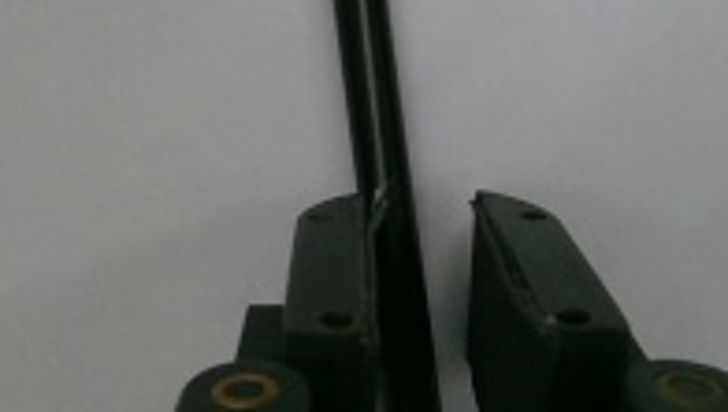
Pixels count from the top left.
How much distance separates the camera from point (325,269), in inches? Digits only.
3.2

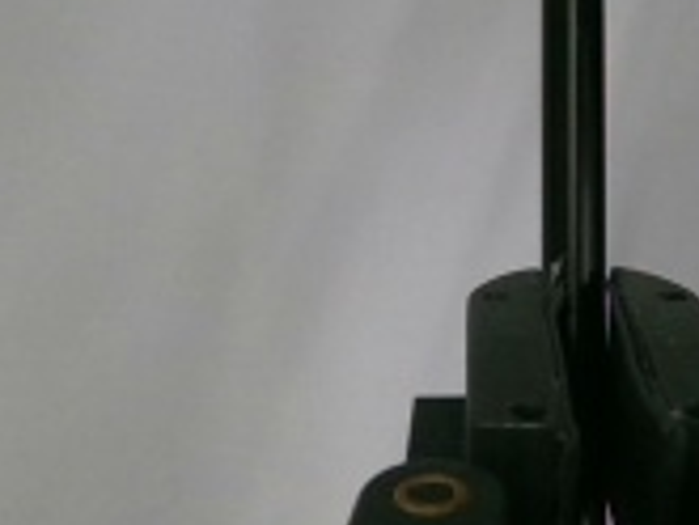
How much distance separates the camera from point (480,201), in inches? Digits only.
7.7

